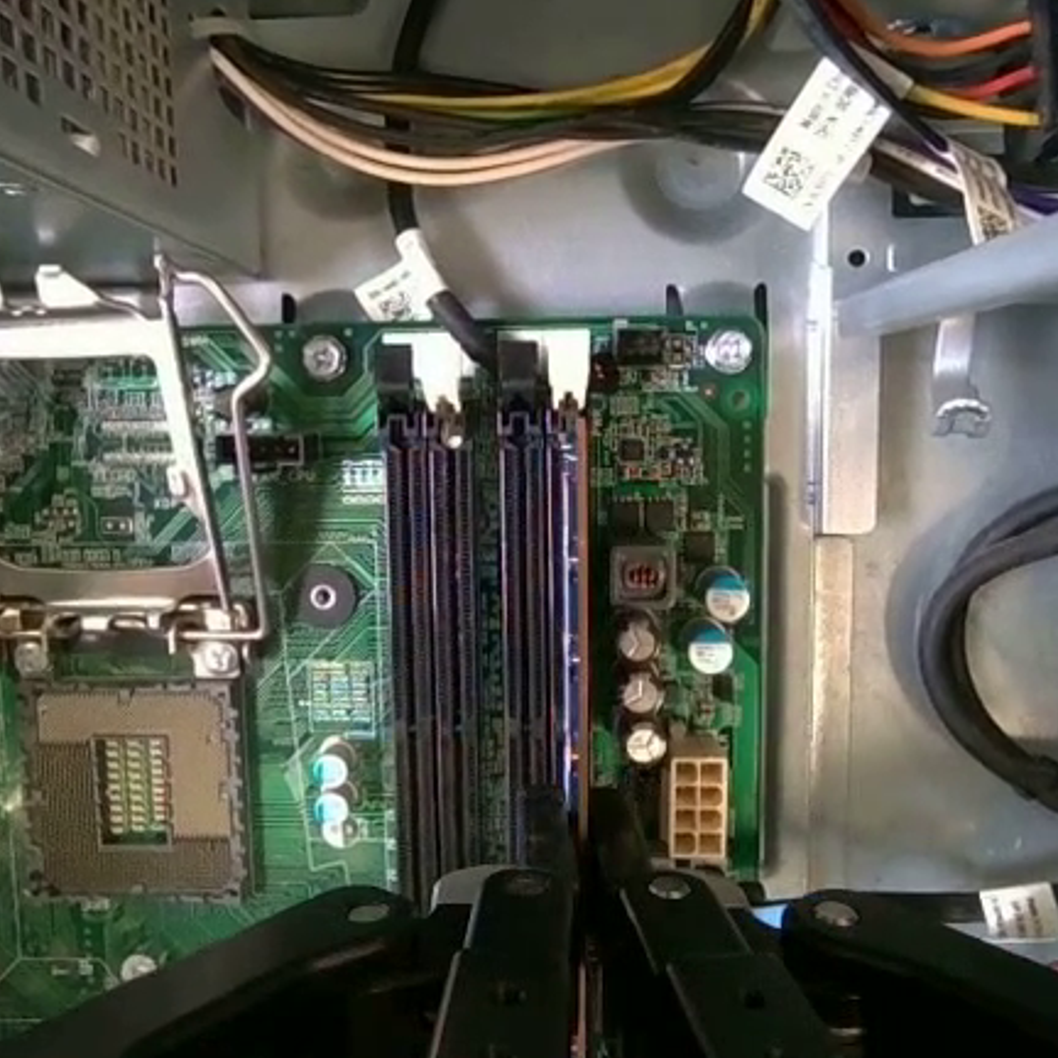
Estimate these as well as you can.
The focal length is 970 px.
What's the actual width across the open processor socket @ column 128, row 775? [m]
0.039 meters.
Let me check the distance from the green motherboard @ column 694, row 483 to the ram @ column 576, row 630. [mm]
37 millimeters.
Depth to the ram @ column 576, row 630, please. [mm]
159 millimeters.
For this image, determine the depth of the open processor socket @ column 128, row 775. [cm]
18.3 centimeters.
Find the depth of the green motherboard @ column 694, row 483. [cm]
17.5 centimeters.
